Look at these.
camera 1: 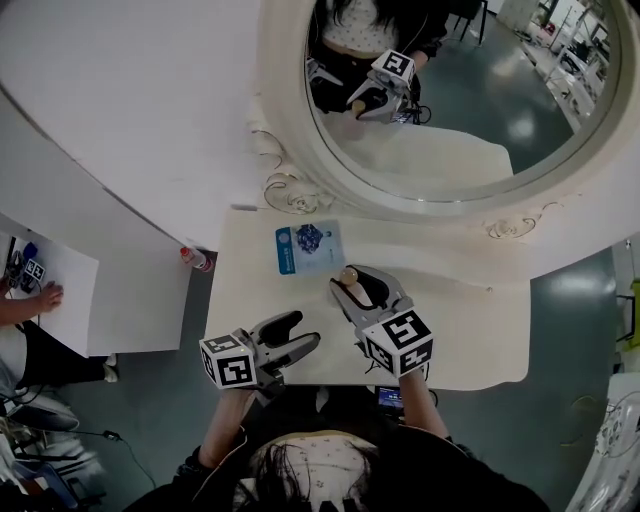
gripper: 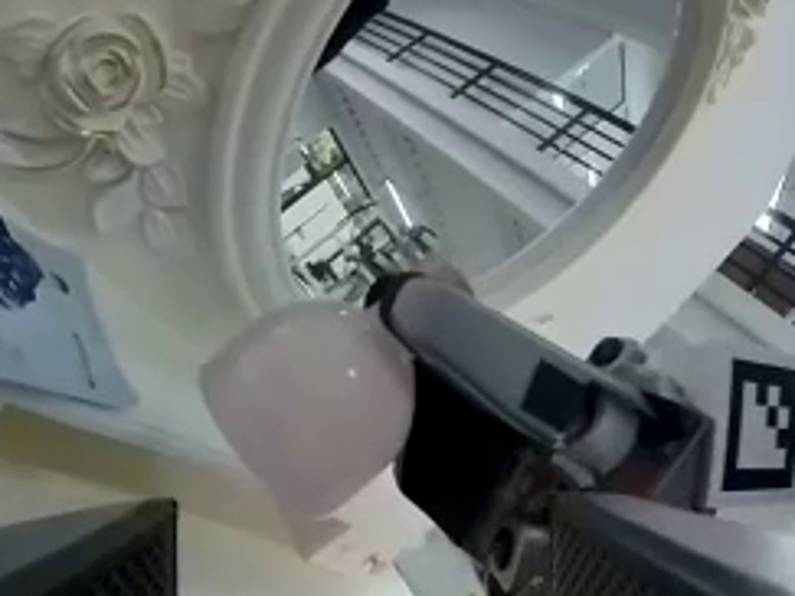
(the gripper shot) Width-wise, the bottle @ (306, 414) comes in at 69 mm.
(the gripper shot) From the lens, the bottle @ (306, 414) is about 158 mm away.
